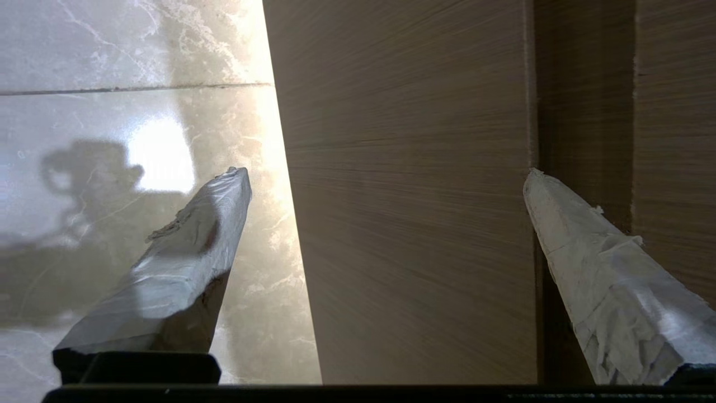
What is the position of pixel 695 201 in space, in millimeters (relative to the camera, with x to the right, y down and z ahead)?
(99, 0, 106)

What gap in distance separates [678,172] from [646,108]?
0.021 meters

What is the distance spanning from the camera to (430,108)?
0.190 meters

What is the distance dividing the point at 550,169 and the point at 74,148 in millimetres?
522

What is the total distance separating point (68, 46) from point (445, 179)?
1.608ft

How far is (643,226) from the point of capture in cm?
11.8

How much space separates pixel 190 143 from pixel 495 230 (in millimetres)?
465

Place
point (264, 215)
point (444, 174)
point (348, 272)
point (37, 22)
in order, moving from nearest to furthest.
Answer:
point (444, 174) < point (348, 272) < point (37, 22) < point (264, 215)

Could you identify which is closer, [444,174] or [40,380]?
[444,174]

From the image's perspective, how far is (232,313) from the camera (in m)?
0.566

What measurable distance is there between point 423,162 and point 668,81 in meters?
0.111

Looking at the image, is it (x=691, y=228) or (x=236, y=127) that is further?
(x=236, y=127)

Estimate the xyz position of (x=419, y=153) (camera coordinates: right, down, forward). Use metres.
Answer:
(0.033, -0.028, 0.203)

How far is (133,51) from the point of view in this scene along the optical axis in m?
0.462

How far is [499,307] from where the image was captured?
0.175 meters

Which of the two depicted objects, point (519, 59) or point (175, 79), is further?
point (175, 79)

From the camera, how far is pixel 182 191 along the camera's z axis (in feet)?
1.676

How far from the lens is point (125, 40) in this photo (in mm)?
456

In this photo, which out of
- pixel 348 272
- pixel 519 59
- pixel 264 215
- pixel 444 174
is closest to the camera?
pixel 519 59

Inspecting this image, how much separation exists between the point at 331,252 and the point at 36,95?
1.318 feet

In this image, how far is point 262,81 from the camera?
1.816 feet

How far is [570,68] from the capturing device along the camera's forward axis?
13.7cm

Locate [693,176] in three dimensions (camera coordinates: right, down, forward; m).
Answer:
(0.098, -0.007, 0.105)
